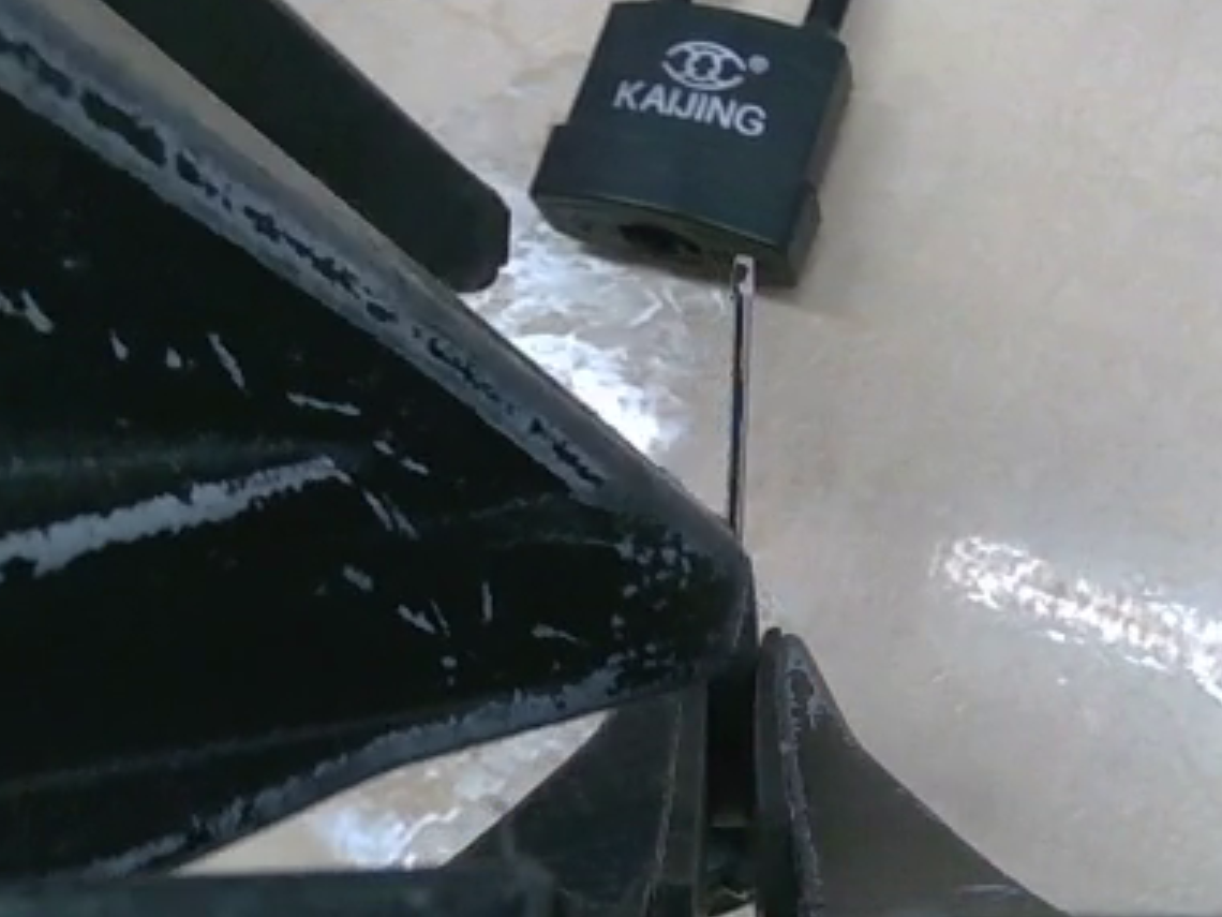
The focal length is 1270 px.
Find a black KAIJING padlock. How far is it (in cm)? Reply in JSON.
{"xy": [696, 139], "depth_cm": 24.8}
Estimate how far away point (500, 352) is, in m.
0.08
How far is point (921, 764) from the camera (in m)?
0.24
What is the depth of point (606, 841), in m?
0.09
